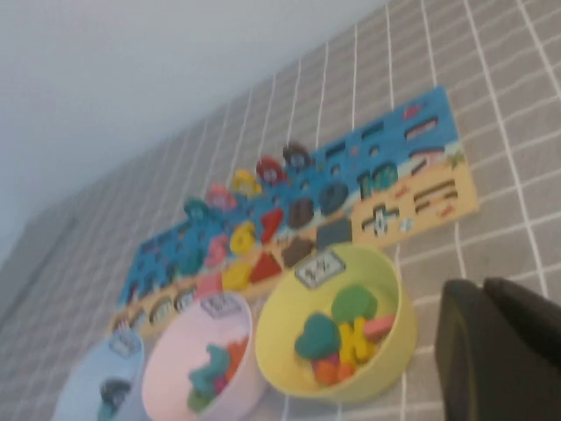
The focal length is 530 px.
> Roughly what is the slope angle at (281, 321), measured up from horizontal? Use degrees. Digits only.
76
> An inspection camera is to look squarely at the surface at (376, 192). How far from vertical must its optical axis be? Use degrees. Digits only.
1
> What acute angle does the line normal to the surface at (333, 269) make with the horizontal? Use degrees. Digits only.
15
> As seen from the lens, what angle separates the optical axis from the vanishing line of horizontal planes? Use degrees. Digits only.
32
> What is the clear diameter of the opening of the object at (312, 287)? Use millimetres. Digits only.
115
